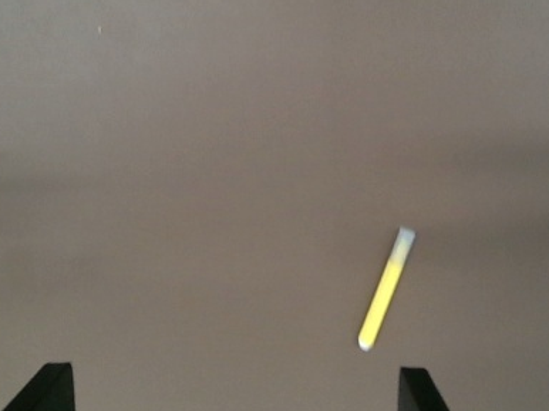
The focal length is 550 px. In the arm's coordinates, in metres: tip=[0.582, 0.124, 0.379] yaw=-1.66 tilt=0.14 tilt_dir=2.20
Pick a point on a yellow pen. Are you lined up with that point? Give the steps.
Yellow pen: pixel (390, 279)
Spot straight below the gripper: (303, 159)
Error right in the image ≈ 0.088 m
Error up in the image ≈ -0.122 m
Image right, in the arm's axes = (cos(yaw), sin(yaw)) = (cos(-1.66), sin(-1.66)) = (-0.089, -0.996)
Image up, in the arm's axes = (-sin(yaw), cos(yaw)) = (0.996, -0.089)
Move = error right × image right + error up × image up = 0.088 × (-0.089, -0.996) + (-0.122) × (0.996, -0.089) = (-0.129, -0.077) m
New position = tip + move = (0.582, 0.124) + (-0.129, -0.077) = (0.453, 0.047) m
Distance to move = √((-0.129)² + (-0.077)²) = 0.150 m
Lined up (within 0.02 m)? 0.150 ≥ 0.02, so no
